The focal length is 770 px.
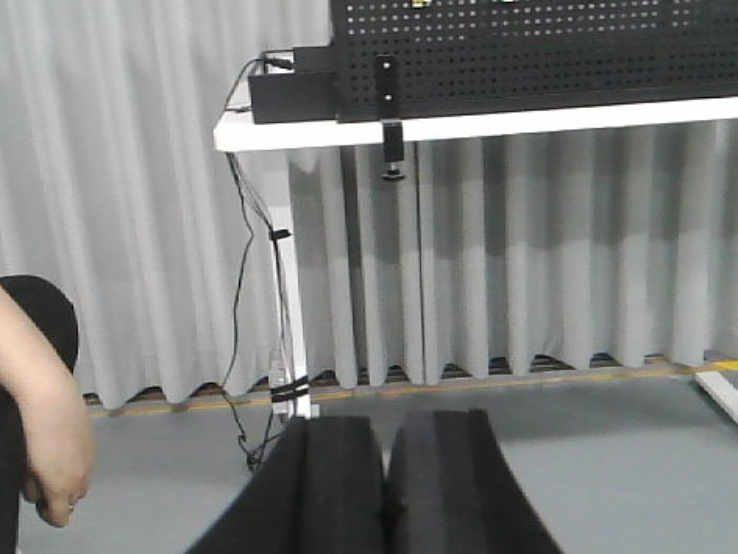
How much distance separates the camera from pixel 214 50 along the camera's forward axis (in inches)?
70.07

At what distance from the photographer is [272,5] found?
68.69 inches

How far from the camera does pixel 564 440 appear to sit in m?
1.806

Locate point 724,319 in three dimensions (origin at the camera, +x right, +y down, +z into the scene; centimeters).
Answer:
(96.9, 11.5, 207.8)

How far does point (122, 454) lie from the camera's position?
185.6cm

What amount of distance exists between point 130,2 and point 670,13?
1.162 metres

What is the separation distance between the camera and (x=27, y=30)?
1.702 m

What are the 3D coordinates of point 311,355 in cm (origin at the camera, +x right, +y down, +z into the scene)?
(-15.3, 20.9, 205.0)

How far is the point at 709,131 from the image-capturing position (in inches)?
72.46

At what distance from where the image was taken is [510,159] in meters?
1.854

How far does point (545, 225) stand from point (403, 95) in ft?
3.083

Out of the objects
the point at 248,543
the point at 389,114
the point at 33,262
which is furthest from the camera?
the point at 33,262

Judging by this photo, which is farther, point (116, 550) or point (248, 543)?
point (116, 550)

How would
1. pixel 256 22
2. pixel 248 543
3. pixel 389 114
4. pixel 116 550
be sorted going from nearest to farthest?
1. pixel 248 543
2. pixel 389 114
3. pixel 116 550
4. pixel 256 22

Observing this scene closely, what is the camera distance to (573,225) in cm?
193.2

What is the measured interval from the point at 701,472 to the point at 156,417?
1.319 meters

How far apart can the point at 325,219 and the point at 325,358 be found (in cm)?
39.9

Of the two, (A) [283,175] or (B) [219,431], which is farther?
(B) [219,431]

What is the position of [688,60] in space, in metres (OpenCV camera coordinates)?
(0.475, -0.323, 1.133)

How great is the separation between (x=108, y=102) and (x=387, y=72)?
929 millimetres

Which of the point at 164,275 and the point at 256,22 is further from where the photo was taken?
the point at 164,275

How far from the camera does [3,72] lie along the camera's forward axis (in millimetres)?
1764

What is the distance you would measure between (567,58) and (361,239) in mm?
868
